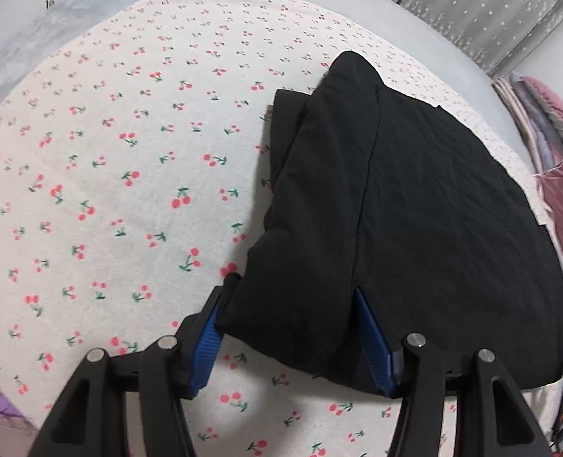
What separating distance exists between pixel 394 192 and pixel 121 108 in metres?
0.25

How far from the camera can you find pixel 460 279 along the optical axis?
7.59 inches

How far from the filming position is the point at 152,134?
0.18 m

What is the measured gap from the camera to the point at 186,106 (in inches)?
7.84

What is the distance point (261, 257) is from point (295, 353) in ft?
0.16

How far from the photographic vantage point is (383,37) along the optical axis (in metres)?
0.45

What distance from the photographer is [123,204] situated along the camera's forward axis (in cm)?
15.2

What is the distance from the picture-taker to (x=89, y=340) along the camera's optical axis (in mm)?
115

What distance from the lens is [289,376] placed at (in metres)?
0.14

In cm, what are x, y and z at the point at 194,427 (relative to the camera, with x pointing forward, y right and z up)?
(11.4, -5.4, -11.9)

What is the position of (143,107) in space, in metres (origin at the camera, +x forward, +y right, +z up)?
(0.185, -0.122, 0.107)

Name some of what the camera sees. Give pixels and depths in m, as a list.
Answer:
- black garment (427,223): 0.204 m
- cherry-print blanket (134,173): 0.162 m

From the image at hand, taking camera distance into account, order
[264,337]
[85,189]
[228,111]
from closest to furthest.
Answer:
[264,337] < [85,189] < [228,111]

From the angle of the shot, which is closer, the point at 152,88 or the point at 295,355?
the point at 295,355

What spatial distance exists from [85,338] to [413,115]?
38.7cm

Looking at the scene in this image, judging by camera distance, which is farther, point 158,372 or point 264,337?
point 264,337

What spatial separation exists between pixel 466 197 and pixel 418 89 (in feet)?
0.85

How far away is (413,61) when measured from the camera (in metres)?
0.43
